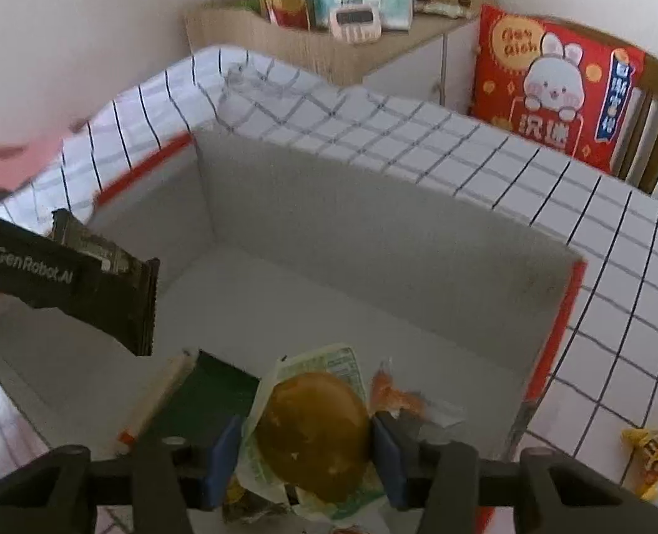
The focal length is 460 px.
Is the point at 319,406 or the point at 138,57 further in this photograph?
the point at 138,57

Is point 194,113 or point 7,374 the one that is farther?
point 194,113

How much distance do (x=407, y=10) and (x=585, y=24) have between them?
1.495 feet

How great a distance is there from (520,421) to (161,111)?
509mm

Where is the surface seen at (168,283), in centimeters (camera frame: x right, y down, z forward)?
(-12.4, 1.1, 34.7)

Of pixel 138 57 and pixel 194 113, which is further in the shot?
pixel 138 57

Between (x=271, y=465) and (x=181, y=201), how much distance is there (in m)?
0.249

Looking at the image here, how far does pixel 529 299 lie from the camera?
9.43 inches

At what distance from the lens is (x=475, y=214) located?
23.5cm

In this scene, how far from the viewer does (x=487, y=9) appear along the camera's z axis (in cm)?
82.6

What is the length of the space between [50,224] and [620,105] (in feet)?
3.239

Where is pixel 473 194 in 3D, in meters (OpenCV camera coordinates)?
(0.133, -0.068, 0.412)

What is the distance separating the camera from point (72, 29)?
536 mm

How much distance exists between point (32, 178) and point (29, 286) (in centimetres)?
50.0

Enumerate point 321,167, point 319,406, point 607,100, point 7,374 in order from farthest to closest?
point 607,100, point 321,167, point 7,374, point 319,406

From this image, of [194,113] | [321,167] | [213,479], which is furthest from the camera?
[194,113]

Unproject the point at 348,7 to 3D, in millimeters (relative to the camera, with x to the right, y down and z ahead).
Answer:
(33, -395, 627)

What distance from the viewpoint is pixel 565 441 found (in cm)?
24.3

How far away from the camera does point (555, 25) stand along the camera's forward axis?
2.517ft

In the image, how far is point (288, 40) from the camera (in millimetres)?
591

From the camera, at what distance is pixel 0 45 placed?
45.8 centimetres

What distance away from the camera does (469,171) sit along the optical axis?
440mm

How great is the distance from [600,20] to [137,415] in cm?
106.9
